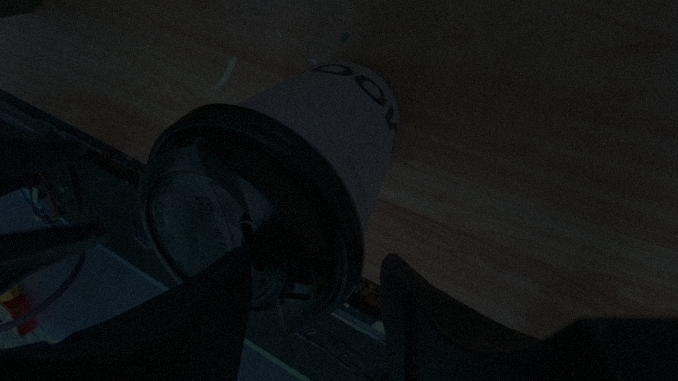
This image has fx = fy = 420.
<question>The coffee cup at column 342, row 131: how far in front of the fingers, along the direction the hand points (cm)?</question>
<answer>approximately 3.8 centimeters</answer>
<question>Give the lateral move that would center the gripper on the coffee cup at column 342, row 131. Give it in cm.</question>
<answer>1.0 centimeters to the right</answer>
